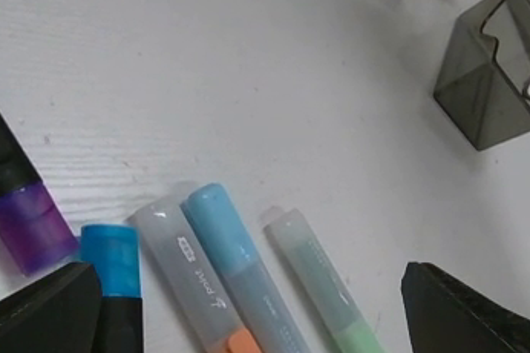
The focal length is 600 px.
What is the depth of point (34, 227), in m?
0.239
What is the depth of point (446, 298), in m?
0.114
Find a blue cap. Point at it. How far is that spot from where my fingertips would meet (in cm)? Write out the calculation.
Where the fingertips would meet: at (248, 273), depth: about 14.9 cm
Blue cap: at (109, 246), depth: about 25.6 cm
Ahead = object depth - fingertip depth = 25.6 - 14.9 = 10.7 cm
Right of the fingertips: about -6.4 cm
Down from the fingertips: about 0.0 cm
Total distance = sqrt(ahead^2 + right^2 + down^2) = sqrt(10.7^2 + (-6.4)^2 + 0.0^2) = 12.5 cm
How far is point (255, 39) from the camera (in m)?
0.391
